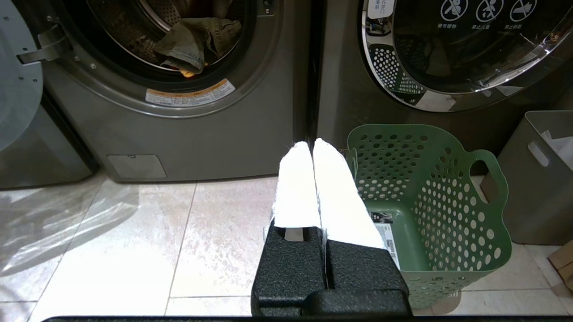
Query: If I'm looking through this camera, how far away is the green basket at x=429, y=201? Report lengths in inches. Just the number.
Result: 31.0
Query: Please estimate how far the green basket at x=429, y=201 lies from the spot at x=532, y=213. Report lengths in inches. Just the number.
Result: 10.4
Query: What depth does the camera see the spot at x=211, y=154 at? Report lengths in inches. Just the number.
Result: 36.0
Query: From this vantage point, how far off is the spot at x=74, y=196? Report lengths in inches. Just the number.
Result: 38.7
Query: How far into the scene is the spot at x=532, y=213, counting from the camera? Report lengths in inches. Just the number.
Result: 29.6
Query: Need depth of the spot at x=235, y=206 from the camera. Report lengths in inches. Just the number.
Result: 37.1
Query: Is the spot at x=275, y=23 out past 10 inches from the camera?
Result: yep
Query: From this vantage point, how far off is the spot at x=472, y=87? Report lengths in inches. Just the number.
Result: 28.0
